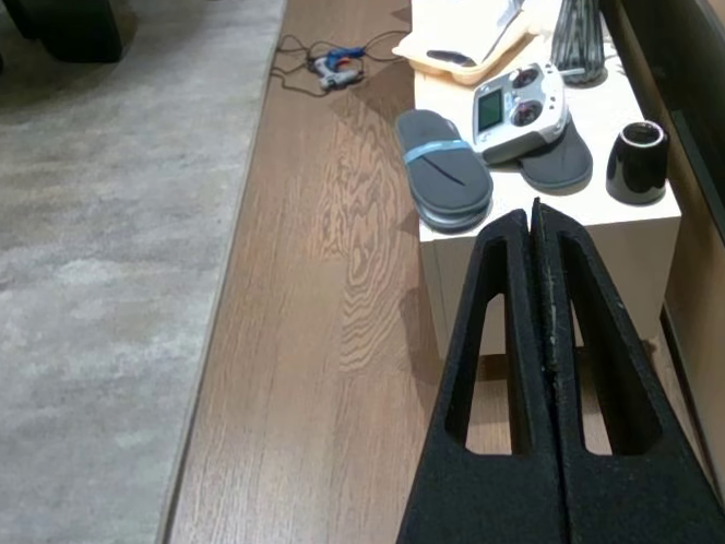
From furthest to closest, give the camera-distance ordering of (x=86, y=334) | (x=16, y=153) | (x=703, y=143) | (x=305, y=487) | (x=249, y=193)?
(x=16, y=153) → (x=249, y=193) → (x=86, y=334) → (x=305, y=487) → (x=703, y=143)

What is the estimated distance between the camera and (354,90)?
6.443ft

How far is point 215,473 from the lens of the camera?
4.137ft

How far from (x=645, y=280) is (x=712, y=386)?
0.659ft

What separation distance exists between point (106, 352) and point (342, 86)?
0.961 meters

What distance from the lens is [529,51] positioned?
4.137 feet

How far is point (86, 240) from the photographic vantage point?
1707 mm

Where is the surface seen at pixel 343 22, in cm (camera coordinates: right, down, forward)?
(-6.3, -79.4, 222.1)

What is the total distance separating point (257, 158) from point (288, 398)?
72.5 centimetres

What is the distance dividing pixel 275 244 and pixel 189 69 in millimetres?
825

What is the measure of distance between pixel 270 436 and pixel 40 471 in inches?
15.74

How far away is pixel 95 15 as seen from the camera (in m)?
2.129

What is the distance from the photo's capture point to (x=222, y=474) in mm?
1255

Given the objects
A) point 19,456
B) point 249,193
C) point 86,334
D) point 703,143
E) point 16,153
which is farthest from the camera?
point 16,153

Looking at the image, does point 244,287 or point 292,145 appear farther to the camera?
point 292,145

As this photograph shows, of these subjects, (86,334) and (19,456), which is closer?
(19,456)

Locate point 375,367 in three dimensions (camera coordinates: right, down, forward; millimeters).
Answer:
(22, 176, 1347)

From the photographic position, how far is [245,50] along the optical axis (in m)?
2.181

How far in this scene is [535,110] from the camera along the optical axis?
3.381 feet

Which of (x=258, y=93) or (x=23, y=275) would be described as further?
(x=258, y=93)

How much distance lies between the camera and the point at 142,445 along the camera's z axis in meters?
1.317

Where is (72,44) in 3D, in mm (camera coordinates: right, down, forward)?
(-865, -689, 2223)

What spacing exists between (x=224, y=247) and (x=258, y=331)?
262 mm
